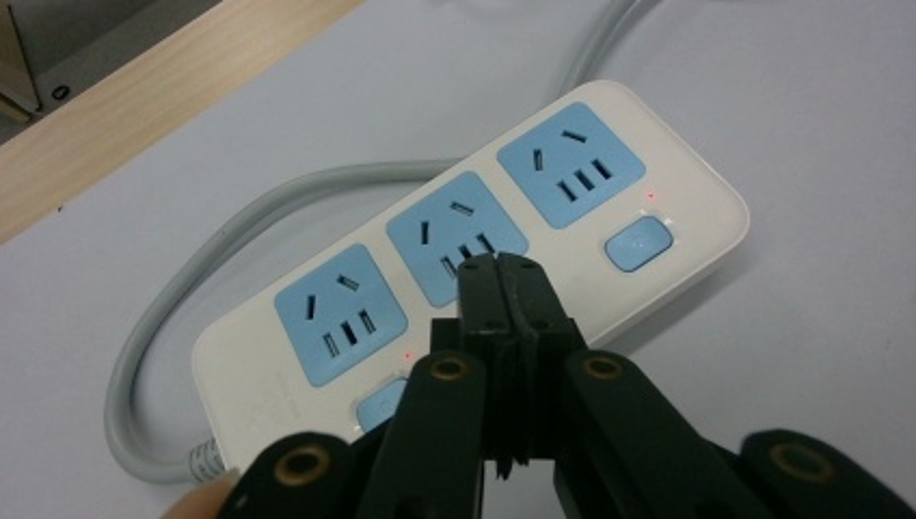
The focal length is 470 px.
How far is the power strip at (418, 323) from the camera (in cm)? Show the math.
Physical size ≈ 16.4 cm
Endpoints: (220, 450), (691, 151)
Size in pixels = √((691 - 220)² + (450 - 151)²) = 558 px
Distance = focal length · physical size / size in pixels = 470 · 16.4 / 558 = 13.8 cm
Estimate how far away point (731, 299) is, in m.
0.153
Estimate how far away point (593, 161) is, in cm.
14.5
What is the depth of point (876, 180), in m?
0.159
